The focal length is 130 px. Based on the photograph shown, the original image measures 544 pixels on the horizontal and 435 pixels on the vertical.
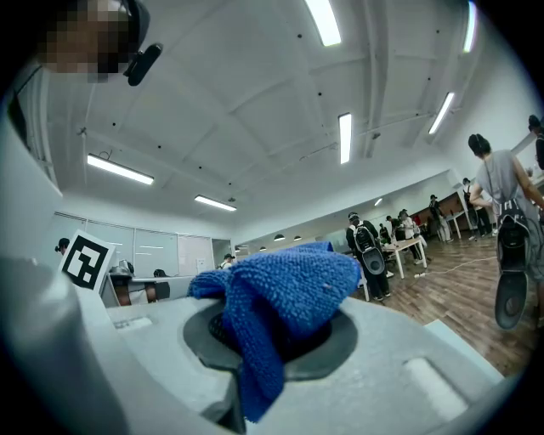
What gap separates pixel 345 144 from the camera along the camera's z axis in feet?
6.02

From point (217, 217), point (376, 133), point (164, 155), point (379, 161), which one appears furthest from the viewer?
point (217, 217)

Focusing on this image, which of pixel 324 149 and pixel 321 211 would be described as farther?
pixel 321 211

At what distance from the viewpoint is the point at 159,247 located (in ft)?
7.84

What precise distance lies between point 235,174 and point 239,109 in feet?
5.66

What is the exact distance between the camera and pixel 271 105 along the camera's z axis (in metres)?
1.85

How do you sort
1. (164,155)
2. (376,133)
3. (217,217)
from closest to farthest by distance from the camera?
(376,133), (164,155), (217,217)

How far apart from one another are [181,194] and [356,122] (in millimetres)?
4860

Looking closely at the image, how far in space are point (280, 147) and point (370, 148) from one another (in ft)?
8.35

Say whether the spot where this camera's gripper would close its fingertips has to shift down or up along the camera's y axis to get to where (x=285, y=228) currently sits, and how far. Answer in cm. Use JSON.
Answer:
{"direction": "down", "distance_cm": 23.3}

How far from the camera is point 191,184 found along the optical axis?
308.3 cm

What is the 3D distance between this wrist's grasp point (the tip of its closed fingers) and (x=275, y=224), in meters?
4.03

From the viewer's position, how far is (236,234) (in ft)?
15.58

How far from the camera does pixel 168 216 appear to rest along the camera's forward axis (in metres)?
2.88

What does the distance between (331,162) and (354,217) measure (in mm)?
2060

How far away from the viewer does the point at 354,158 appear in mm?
3255

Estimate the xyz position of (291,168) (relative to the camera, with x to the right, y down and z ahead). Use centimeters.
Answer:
(53.0, -143.3, 348.7)

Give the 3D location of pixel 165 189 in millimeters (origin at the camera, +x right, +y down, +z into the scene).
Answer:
(-2980, -805, 2890)

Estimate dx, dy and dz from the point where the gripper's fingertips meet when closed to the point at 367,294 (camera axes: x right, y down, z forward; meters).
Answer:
(1.796, 1.380, 1.800)

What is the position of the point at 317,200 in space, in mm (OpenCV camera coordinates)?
(1310, -562, 3675)

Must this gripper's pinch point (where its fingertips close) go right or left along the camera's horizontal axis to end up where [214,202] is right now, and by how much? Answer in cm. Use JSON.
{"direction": "left", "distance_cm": 136.4}

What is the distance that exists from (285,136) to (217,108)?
4.846 ft

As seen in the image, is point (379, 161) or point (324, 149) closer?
point (324, 149)

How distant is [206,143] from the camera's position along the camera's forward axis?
2257 millimetres

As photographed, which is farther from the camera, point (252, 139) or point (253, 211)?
point (253, 211)

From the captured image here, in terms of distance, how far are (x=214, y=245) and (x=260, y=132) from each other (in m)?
3.59

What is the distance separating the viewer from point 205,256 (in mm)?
3419
